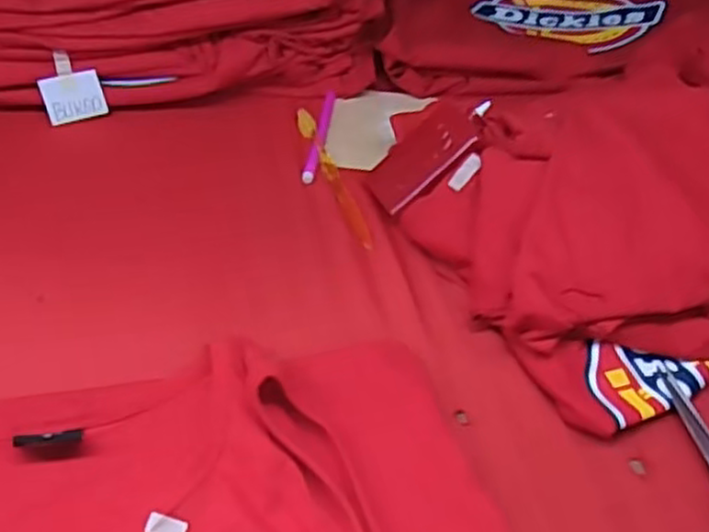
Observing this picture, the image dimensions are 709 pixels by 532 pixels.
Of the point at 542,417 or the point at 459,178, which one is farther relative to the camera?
the point at 459,178

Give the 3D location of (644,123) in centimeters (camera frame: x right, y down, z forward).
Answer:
(22.6, -11.1, 57.9)

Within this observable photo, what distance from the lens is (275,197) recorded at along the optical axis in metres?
0.653

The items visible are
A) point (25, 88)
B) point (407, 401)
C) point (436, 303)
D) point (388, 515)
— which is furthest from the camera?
point (25, 88)

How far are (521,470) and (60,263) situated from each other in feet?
1.288

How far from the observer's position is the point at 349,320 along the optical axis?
1.827 feet

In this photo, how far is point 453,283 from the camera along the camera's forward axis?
0.587 metres

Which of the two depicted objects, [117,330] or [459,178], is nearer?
[117,330]

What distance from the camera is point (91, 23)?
2.196 feet

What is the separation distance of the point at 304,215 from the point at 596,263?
24.5 centimetres

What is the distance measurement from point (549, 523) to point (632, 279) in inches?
7.03

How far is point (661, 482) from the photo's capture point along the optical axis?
0.486 m

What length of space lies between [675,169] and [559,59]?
28.6cm

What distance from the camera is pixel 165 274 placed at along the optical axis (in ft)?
1.901

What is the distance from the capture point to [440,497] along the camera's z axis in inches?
17.78

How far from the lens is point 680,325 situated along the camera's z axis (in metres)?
0.532

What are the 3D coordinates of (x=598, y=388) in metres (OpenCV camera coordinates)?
(0.174, 0.087, 0.521)

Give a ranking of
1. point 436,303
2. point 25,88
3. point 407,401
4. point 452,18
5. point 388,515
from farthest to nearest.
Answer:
point 452,18 → point 25,88 → point 436,303 → point 407,401 → point 388,515

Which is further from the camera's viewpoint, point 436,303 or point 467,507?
point 436,303

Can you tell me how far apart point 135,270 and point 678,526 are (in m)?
0.433

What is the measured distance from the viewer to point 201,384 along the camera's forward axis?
0.493 m

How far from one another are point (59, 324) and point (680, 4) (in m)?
0.761

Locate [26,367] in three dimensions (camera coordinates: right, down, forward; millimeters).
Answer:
(-226, 70, 495)
